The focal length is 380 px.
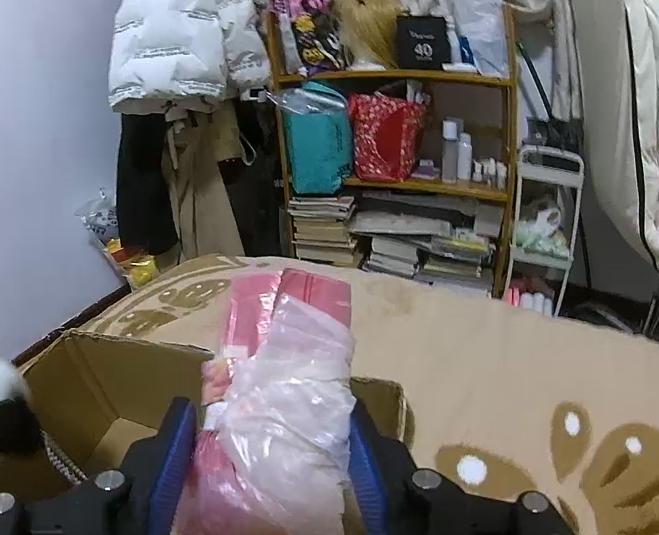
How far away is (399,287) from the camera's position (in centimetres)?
52.0

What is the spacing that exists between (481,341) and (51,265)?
1.229 metres

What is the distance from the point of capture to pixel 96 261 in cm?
116.4

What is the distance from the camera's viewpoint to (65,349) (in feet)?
0.751

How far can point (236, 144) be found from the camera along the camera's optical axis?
1.140 m

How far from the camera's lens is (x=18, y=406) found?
0.128 metres

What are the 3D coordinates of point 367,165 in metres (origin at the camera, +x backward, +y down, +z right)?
(-1.079, -0.297, 0.115)

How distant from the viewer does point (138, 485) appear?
0.199ft

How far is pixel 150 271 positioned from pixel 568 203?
1.325 metres

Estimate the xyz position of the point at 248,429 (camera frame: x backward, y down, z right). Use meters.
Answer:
(-0.094, 0.044, -0.021)

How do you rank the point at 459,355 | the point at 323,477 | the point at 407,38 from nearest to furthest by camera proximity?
the point at 323,477, the point at 459,355, the point at 407,38

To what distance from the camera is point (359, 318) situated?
44.7 cm

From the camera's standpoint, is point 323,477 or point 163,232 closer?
point 323,477

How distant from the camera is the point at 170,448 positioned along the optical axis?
0.247 feet

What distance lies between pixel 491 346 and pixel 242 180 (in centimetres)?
99.7

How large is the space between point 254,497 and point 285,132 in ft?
3.607

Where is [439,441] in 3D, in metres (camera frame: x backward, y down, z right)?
(-0.284, 0.141, 0.096)

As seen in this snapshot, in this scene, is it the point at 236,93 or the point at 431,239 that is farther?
the point at 431,239

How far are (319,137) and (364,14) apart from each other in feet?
1.330

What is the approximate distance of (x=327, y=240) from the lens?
1.186 meters

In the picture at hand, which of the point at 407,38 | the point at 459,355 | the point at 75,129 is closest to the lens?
the point at 459,355

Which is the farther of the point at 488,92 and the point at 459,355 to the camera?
the point at 488,92

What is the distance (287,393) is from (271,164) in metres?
1.214
